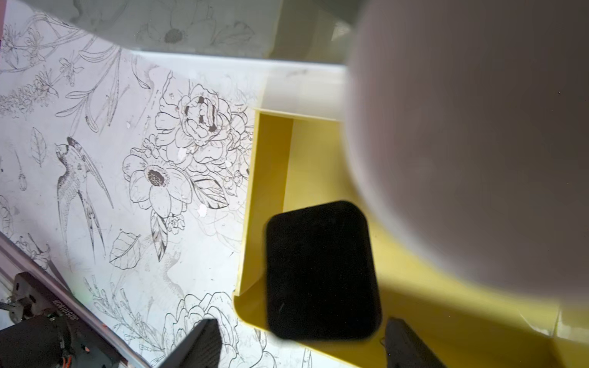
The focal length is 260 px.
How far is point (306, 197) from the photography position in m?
0.212

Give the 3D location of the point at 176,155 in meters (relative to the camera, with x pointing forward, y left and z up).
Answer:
(0.268, 0.120, 0.027)

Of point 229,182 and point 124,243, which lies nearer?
point 229,182

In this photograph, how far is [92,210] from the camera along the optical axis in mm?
321

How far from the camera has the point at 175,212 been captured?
0.891ft

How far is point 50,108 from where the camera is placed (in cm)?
34.3

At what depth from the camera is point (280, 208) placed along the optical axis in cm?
21.3

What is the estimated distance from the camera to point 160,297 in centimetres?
28.5

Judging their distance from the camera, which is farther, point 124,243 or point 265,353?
point 124,243

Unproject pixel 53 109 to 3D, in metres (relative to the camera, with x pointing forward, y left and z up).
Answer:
(0.340, 0.308, 0.088)

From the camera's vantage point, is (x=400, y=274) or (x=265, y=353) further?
(x=265, y=353)

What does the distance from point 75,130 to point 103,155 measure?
5.7cm

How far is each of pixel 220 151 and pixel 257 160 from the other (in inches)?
3.73

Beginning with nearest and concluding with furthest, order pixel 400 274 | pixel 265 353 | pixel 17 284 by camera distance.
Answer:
pixel 400 274
pixel 265 353
pixel 17 284

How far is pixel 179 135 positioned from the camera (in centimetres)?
26.5

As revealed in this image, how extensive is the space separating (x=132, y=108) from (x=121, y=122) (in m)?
0.023

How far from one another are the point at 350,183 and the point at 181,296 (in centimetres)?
20.8

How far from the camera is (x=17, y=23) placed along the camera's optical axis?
1.186ft

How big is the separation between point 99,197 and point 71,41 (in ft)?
0.585

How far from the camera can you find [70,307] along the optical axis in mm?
342

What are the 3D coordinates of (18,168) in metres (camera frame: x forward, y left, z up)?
(0.375, 0.388, 0.020)

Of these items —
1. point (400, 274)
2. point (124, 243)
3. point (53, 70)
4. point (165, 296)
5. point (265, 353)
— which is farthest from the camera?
point (53, 70)

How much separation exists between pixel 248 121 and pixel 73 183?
259mm
